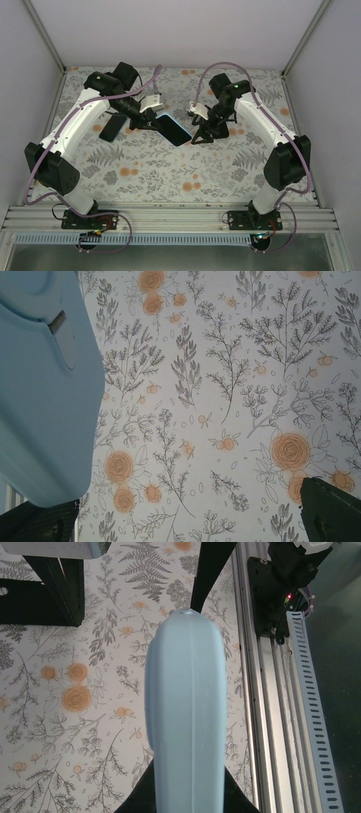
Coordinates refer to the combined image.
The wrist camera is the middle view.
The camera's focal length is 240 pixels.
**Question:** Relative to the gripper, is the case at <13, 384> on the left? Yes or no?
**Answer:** yes

